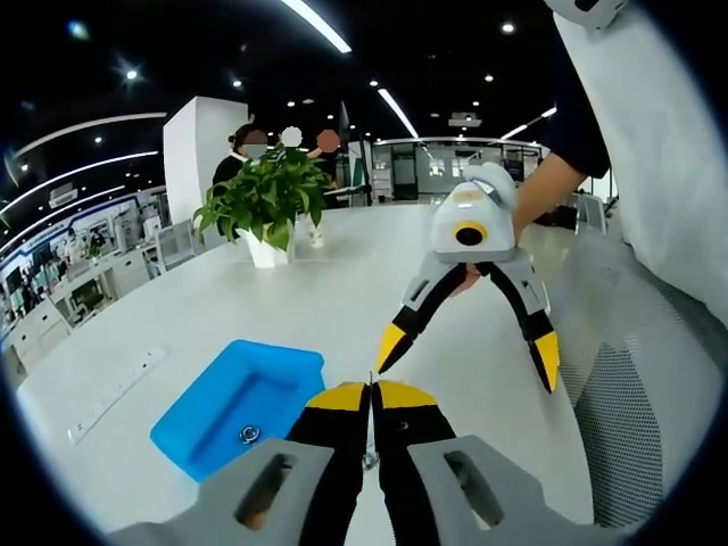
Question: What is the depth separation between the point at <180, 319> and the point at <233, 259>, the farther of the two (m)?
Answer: I'd say 0.378 m.

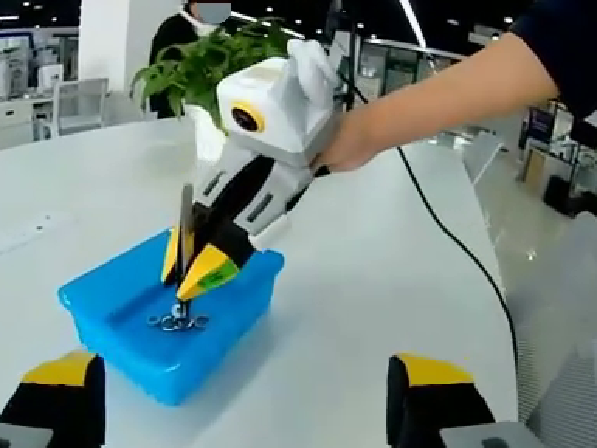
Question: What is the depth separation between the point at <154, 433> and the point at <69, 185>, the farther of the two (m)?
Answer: I'd say 0.325 m.

